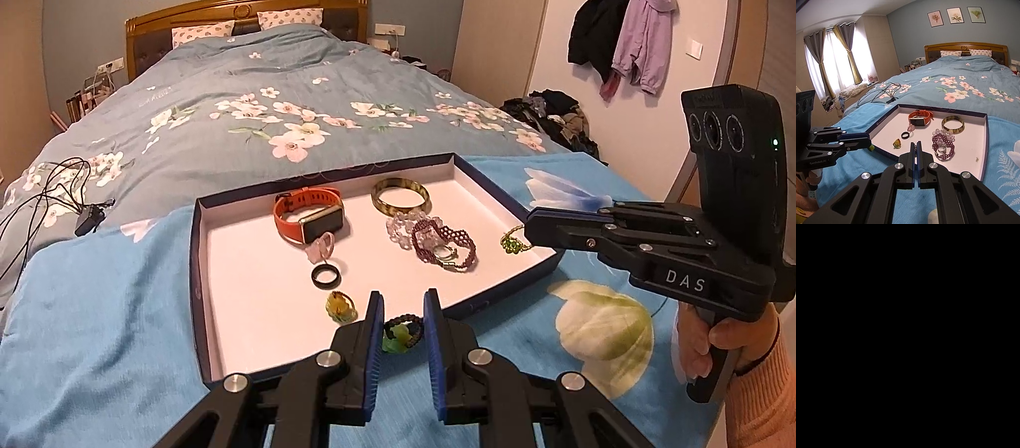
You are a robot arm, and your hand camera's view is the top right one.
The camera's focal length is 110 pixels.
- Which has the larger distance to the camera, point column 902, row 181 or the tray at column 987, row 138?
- the tray at column 987, row 138
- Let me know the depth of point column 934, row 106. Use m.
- 0.503 meters
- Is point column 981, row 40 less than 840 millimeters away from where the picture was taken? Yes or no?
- no
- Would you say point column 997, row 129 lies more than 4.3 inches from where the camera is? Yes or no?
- yes
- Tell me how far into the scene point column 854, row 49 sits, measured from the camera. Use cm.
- 204.2 centimeters
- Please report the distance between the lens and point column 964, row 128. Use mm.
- 241 millimeters
